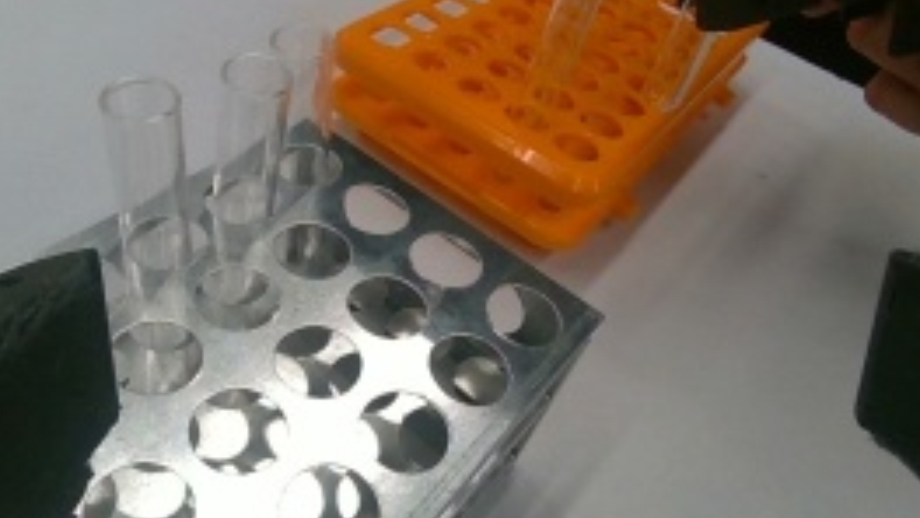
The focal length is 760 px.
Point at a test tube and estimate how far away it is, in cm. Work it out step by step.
Position in the image: (141, 99)
Edge pixels: (138, 77), (154, 304)
Apparent size = sqrt((154 - 138)^2 + (304 - 77)^2) = 228 px
Physical size: about 4.7 cm
Depth = focal length * physical size / apparent size = 760 * 4.7 / 228 = 15.7 cm
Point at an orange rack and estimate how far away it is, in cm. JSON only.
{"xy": [543, 162], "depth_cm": 27.1}
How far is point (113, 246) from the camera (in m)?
0.170
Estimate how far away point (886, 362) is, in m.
0.086
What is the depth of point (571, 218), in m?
0.292
